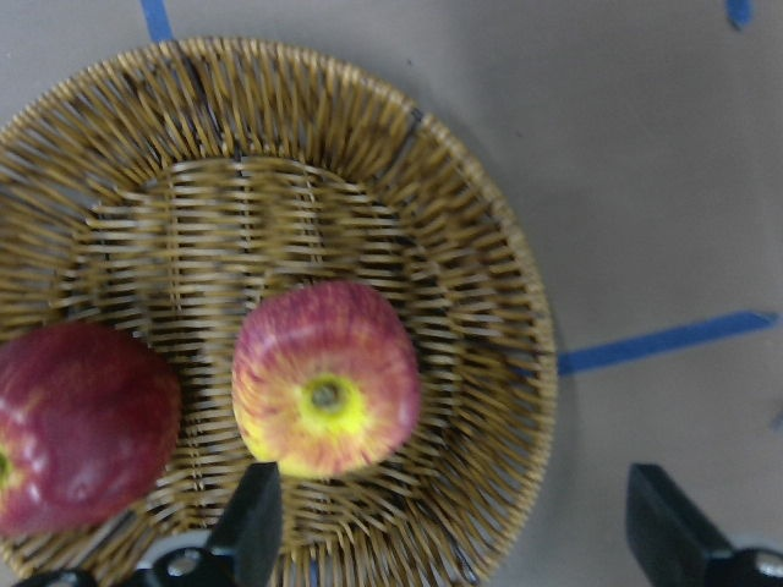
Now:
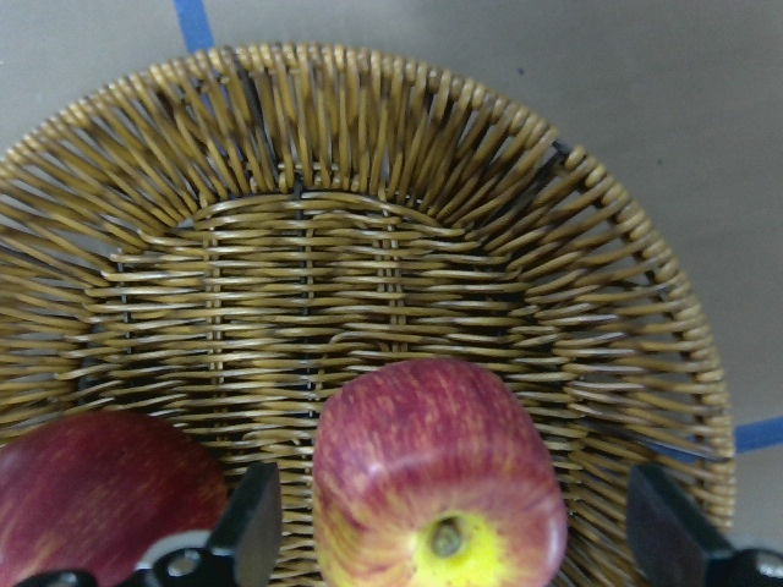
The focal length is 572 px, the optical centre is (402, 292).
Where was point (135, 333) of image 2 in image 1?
[112, 270]
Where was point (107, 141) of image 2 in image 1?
[87, 112]
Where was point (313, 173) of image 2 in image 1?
[248, 140]
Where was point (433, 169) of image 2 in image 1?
[336, 135]
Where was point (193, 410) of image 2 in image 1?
[157, 332]
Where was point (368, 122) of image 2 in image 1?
[284, 99]
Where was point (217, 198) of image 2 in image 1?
[174, 160]
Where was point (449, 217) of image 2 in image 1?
[353, 175]
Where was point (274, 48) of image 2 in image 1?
[207, 41]
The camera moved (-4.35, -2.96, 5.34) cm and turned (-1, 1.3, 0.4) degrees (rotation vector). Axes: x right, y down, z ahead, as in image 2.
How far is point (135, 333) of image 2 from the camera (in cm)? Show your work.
In image 1: (112, 270)
Lens distortion: small
With the camera's turn undone = (112, 270) rotated by (1, -1.3, -0.4) degrees = (95, 262)
Shift in y = 262 - 333 = -71 px
Pixels from centre = 262 - 292 = -30 px
Depth = (focal length × move down - pixels from centre × move ahead) / shift = (572 × (-2.96) - (-30) × 5.34) / (-71) = (-1693.12 - (-160.2)) / (-71) = -1532.92 / (-71) = 21.6 cm
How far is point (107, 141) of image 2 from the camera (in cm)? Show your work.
In image 1: (87, 112)
Lens distortion: small
With the camera's turn undone = (87, 112) rotated by (1, -1.3, -0.4) degrees = (67, 101)
Shift in x = 67 - 107 = -40 px
Pixels from centre = 67 - 402 = -335 px
Depth = (focal length × move right - pixels from centre × move ahead) / shift = (572 × (-4.35) - (-335) × 5.34) / (-40) = (-2488.2 - (-1788.9)) / (-40) = -699.3 / (-40) = 17.5 cm
